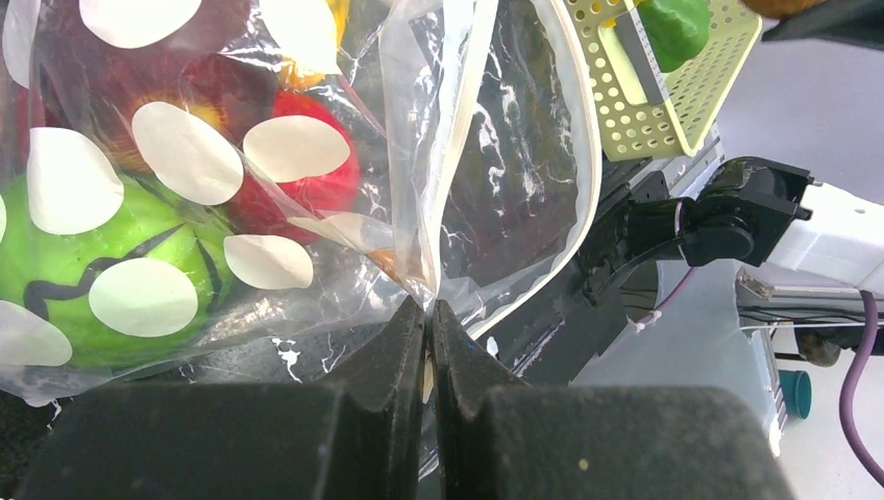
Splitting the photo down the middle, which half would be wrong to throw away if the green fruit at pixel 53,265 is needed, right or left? left
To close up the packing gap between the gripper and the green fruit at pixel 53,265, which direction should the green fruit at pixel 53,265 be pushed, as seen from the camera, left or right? right
